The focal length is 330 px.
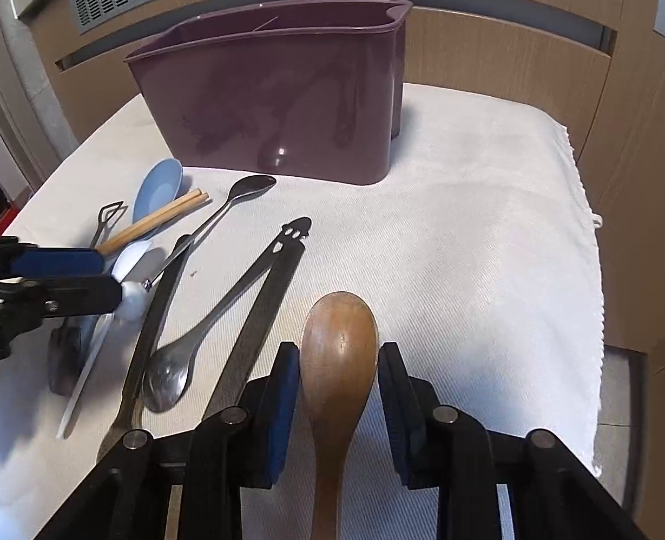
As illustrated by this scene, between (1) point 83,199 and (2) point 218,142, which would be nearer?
(2) point 218,142

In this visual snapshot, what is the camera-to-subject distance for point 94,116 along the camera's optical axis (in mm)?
497

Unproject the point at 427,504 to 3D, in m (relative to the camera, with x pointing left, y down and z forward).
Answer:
(-0.035, 0.088, 0.098)

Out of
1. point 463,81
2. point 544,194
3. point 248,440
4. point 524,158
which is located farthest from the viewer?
point 463,81

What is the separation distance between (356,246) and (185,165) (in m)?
0.17

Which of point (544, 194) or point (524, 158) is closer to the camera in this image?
point (544, 194)

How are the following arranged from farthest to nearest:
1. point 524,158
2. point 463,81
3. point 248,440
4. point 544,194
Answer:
1. point 463,81
2. point 524,158
3. point 544,194
4. point 248,440

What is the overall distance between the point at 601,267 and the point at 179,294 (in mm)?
535

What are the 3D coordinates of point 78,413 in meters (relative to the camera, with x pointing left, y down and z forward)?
(0.139, 0.079, 0.130)

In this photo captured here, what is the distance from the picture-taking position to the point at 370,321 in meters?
0.13

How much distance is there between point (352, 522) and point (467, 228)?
0.16 meters

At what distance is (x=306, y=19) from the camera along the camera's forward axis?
183mm

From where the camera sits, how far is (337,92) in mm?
156

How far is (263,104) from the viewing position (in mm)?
174

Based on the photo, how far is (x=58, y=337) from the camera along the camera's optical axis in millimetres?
152

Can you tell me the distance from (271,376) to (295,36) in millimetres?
150

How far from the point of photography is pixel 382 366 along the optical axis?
11.3cm

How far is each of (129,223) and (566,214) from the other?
0.990ft

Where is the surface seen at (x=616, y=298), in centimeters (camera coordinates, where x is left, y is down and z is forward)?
(-47.9, 5.1, 41.1)

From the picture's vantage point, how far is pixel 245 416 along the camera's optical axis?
77mm

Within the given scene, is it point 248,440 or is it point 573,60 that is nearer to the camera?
point 248,440

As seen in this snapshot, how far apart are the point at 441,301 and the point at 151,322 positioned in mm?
149

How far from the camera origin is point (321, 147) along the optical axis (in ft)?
0.63
